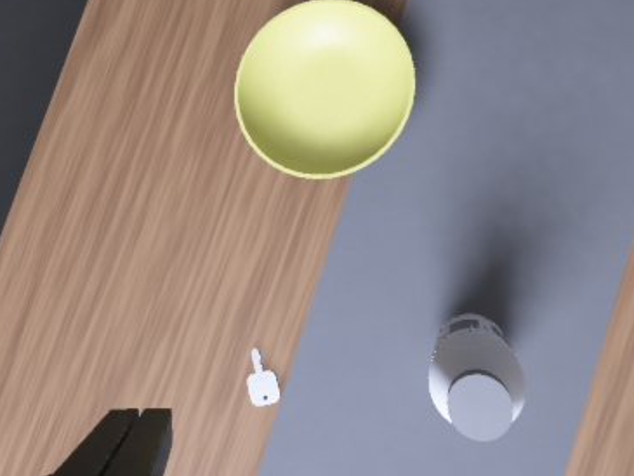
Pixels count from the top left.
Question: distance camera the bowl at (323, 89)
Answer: It's about 46.6 cm away.

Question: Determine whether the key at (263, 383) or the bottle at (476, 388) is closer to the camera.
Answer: That's the bottle.

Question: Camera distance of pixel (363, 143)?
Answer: Estimated at 45.0 cm.

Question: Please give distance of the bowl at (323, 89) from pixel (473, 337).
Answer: The distance is about 24.0 cm.

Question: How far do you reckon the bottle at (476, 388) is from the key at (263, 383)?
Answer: ~23.2 cm

